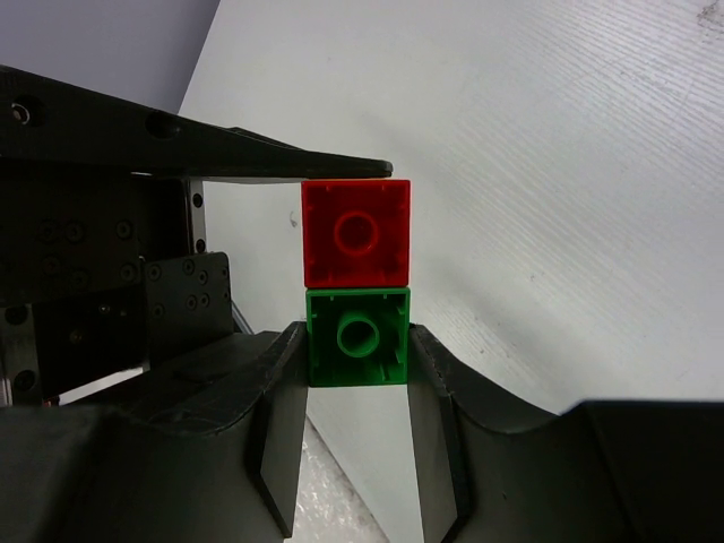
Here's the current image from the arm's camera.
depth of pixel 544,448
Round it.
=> It's 4 cm away.
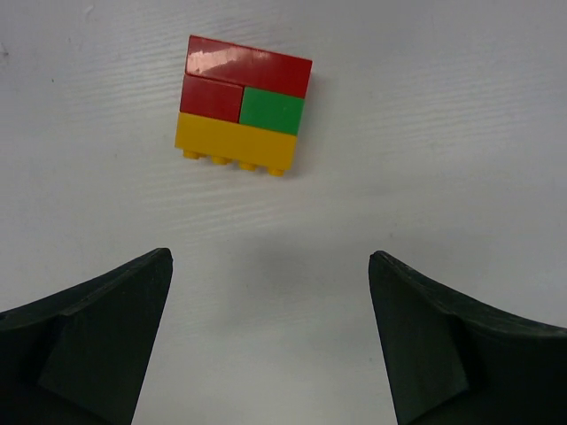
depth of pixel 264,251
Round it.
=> It's 23 cm away.
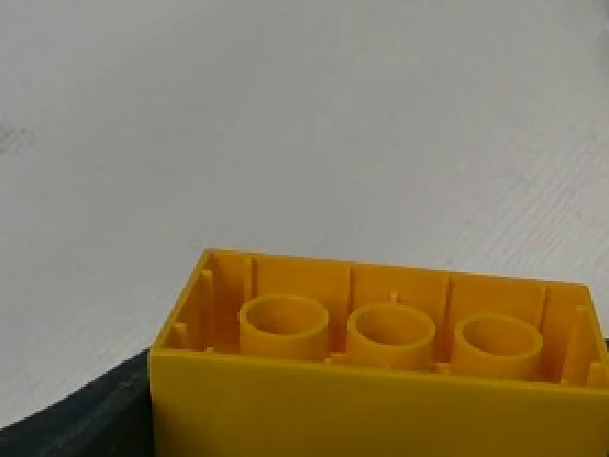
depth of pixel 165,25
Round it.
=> It's 36 cm away.
